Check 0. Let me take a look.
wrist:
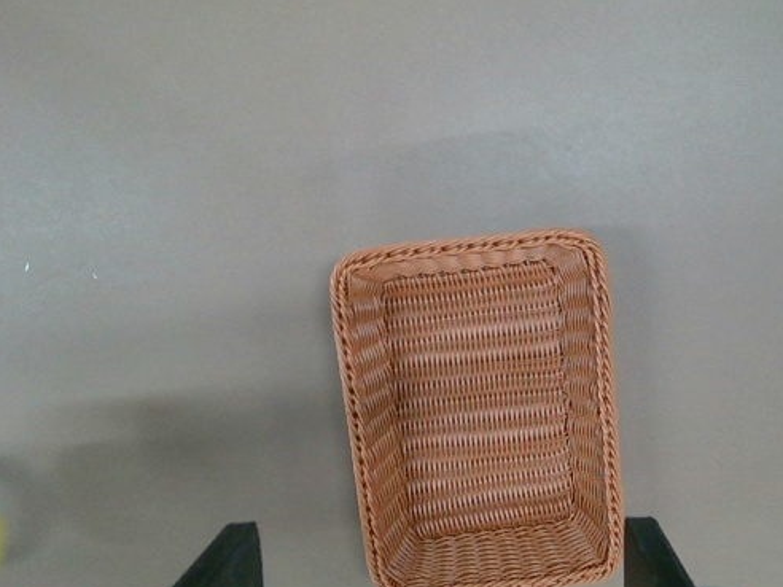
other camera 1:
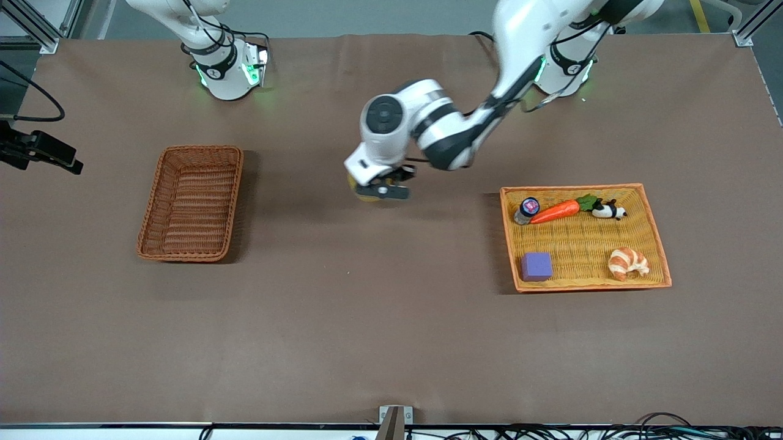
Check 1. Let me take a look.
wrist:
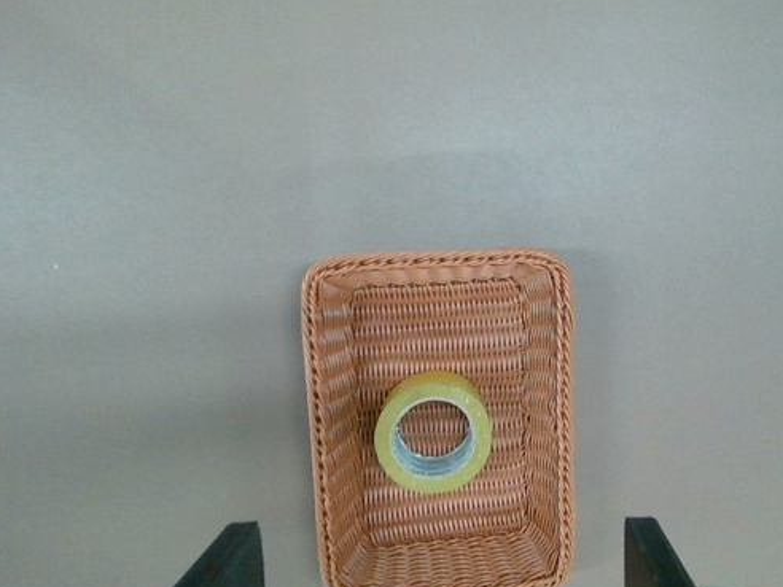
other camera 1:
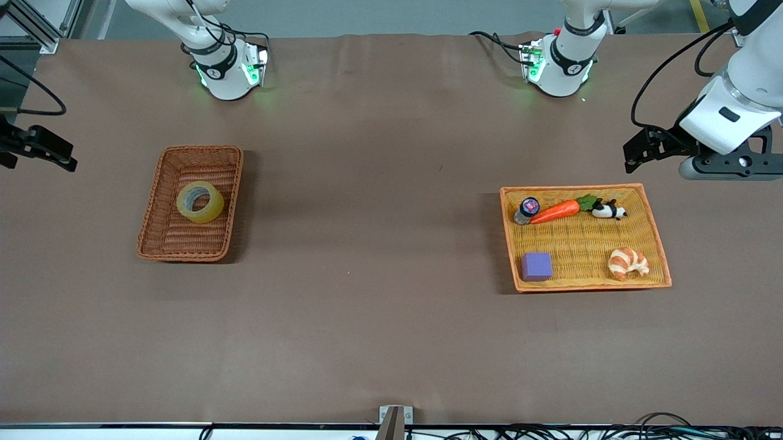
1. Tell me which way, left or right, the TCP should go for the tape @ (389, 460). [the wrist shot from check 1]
left
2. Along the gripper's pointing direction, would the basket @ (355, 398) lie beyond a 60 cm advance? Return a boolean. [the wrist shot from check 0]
false
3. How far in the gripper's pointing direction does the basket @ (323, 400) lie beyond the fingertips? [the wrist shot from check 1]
39.6 cm
